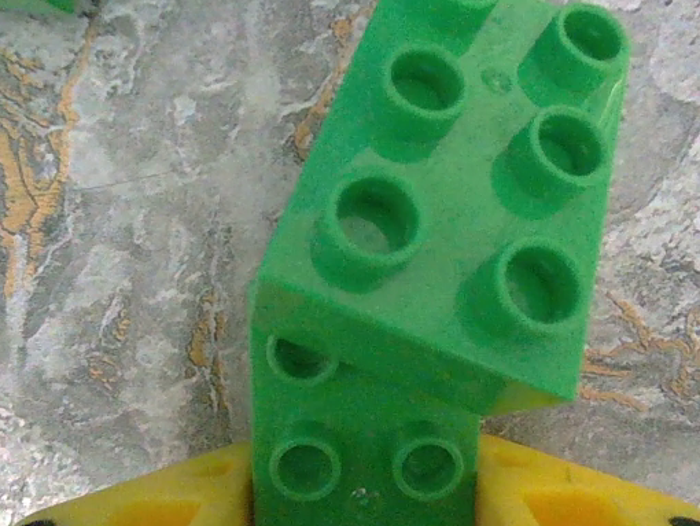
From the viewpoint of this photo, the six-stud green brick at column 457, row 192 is 55 mm away.
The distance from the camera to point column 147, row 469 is 94 mm.
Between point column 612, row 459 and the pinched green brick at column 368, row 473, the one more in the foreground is the pinched green brick at column 368, row 473.
